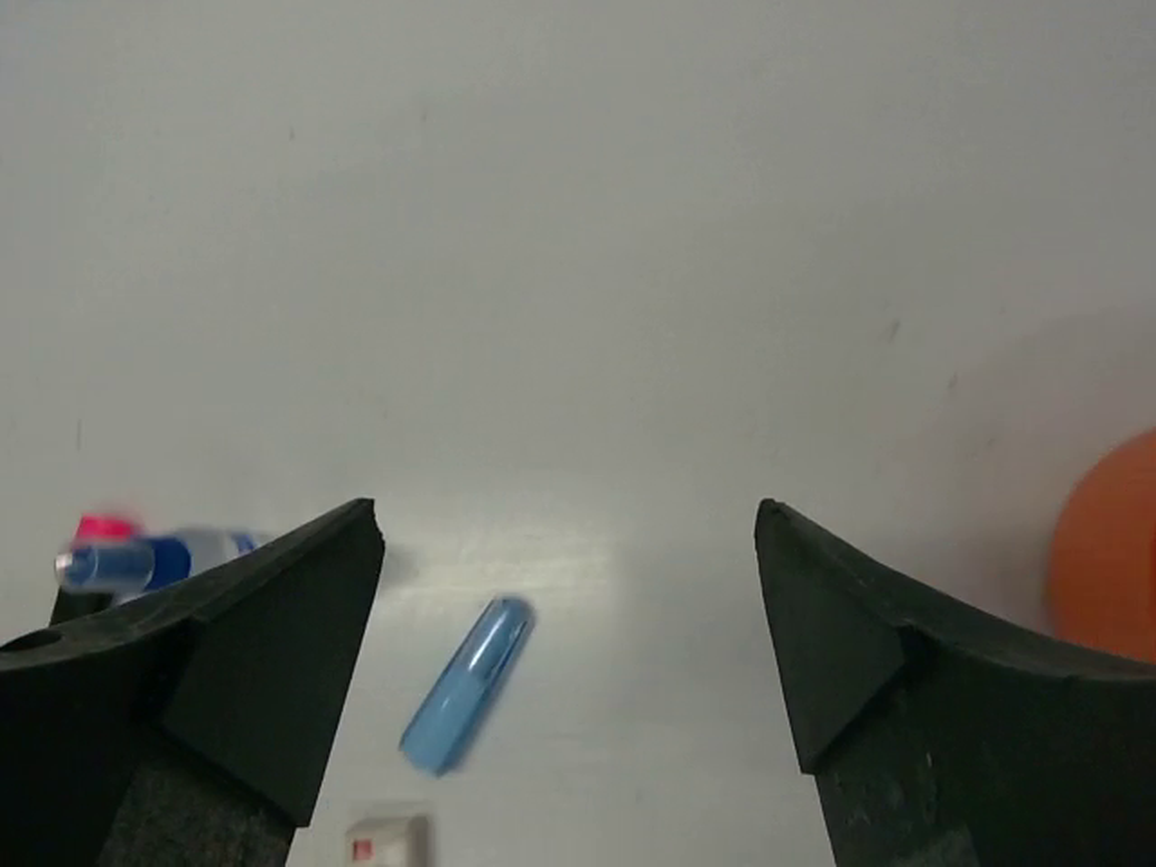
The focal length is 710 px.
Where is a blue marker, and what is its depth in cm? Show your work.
Location: (443, 727)
Edge pixels: (419, 766), (519, 601)
Apparent span = √((519 - 419)² + (766 - 601)²) = 193 px
Actual span ≈ 8.5 cm
Depth = focal length × actual span / apparent span = 710 × 8.5 / 193 = 31.3 cm
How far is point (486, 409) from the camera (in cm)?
36.0
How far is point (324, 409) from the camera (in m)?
0.375
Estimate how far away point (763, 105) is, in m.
0.372
